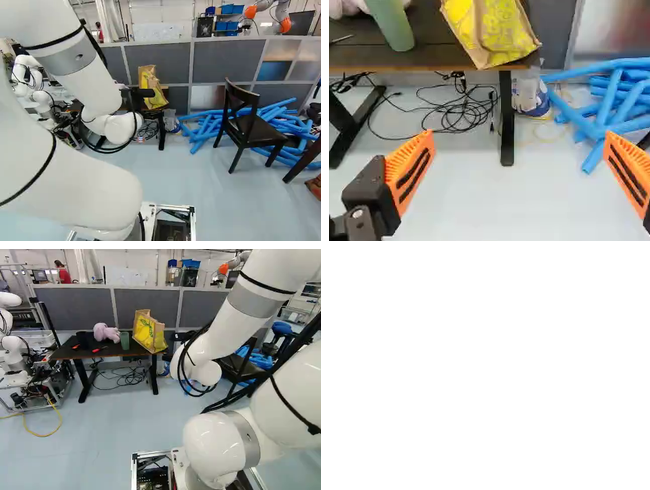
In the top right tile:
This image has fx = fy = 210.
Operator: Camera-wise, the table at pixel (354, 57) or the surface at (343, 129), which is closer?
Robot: The table at pixel (354, 57).
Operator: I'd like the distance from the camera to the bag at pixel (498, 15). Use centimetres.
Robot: I'd say 45.6 centimetres.
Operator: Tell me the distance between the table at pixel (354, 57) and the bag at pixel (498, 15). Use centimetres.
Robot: That's roughly 47.6 centimetres.
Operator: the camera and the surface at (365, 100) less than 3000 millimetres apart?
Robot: Yep
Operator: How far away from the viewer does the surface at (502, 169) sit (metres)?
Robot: Somewhere near 1.101 metres.
